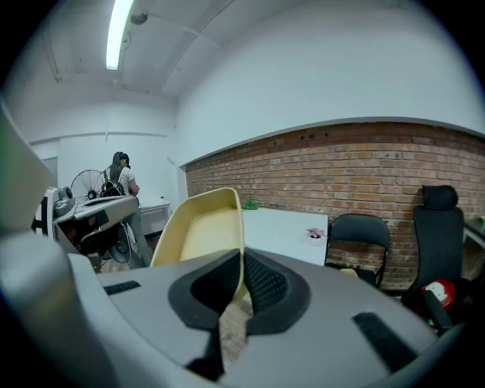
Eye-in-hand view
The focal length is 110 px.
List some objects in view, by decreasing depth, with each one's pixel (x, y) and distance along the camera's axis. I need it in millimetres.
1. green plant: [248, 204], 1095 mm
2. pink flower: [314, 233], 432 mm

